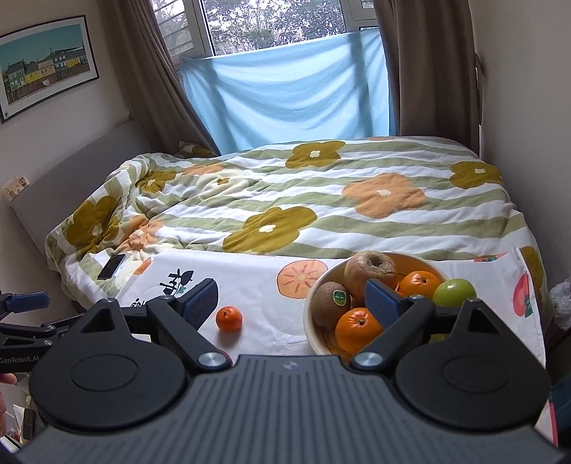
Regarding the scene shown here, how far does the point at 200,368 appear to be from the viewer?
0.181 feet

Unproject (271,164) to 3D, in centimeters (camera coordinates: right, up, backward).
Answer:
(-8.2, 26.6, -126.1)

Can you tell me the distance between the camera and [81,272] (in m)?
0.804

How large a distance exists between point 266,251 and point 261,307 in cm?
36.0

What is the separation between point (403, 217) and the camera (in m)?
0.754

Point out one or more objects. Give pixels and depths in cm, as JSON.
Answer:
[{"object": "cream round fruit bowl", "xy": [310, 323], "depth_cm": 30.4}]

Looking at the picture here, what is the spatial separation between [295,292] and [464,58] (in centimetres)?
139.3

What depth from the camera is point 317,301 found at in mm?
318

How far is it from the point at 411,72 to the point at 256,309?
132.3cm

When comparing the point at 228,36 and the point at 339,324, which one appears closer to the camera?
the point at 339,324

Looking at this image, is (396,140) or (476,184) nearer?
(476,184)

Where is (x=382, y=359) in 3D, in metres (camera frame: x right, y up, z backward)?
(0.024, -0.035, -0.057)

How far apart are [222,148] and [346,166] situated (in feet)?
3.450

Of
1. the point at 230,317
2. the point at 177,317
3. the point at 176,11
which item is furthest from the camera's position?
the point at 176,11

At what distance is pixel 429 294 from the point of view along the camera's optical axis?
0.274 meters

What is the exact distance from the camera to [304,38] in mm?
1293

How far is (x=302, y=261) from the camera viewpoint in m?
0.445

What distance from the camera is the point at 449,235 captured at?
63.0cm
